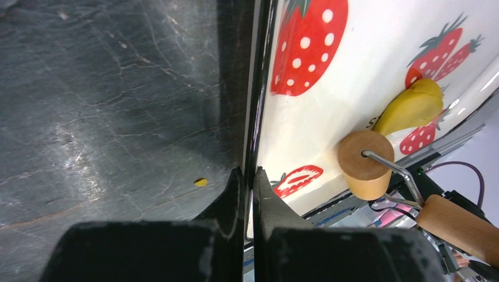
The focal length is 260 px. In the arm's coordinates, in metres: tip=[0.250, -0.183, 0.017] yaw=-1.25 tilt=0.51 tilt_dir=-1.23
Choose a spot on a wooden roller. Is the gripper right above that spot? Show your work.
Wooden roller: at (366, 173)
Going straight down, the gripper lands at: (242, 161)
Gap right in the image ≈ 0.083 m
Gap up in the image ≈ -0.030 m
Image right, in the arm's axes = (cos(yaw), sin(yaw)) = (cos(-1.25), sin(-1.25)) = (0.315, -0.949)
Image up, in the arm's axes = (-sin(yaw), cos(yaw)) = (0.949, 0.315)
Move = gap right × image right + gap up × image up = 0.083 × (0.315, -0.949) + (-0.030) × (0.949, 0.315) = (-0.002, -0.088) m
New position = tip + move = (0.250, -0.183) + (-0.002, -0.088) = (0.248, -0.271) m
Distance to move = √((-0.002)² + (-0.088)²) = 0.088 m
Lined up (within 0.02 m)? 0.088 ≥ 0.02, so no
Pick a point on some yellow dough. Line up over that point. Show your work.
Yellow dough: at (416, 106)
Going straight down, the gripper lands at: (242, 161)
Gap right in the image ≈ 0.143 m
Gap up in the image ≈ -0.004 m
Image right, in the arm's axes = (cos(yaw), sin(yaw)) = (cos(-1.25), sin(-1.25)) = (0.315, -0.949)
Image up, in the arm's axes = (-sin(yaw), cos(yaw)) = (0.949, 0.315)
Move = gap right × image right + gap up × image up = 0.143 × (0.315, -0.949) + (-0.004) × (0.949, 0.315) = (0.041, -0.137) m
New position = tip + move = (0.250, -0.183) + (0.041, -0.137) = (0.291, -0.320) m
Distance to move = √(0.041² + (-0.137)²) = 0.143 m
Lined up before moving (within 0.02 m)? 0.143 ≥ 0.02, so no
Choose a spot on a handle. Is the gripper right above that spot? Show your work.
Handle: at (444, 218)
Going straight down, the gripper lands at: (242, 161)
Gap right in the image ≈ 0.118 m
Gap up in the image ≈ -0.048 m
Image right, in the arm's axes = (cos(yaw), sin(yaw)) = (cos(-1.25), sin(-1.25)) = (0.315, -0.949)
Image up, in the arm's axes = (-sin(yaw), cos(yaw)) = (0.949, 0.315)
Move = gap right × image right + gap up × image up = 0.118 × (0.315, -0.949) + (-0.048) × (0.949, 0.315) = (-0.008, -0.127) m
New position = tip + move = (0.250, -0.183) + (-0.008, -0.127) = (0.242, -0.310) m
Distance to move = √((-0.008)² + (-0.127)²) = 0.127 m
Lined up (within 0.02 m)? 0.127 ≥ 0.02, so no
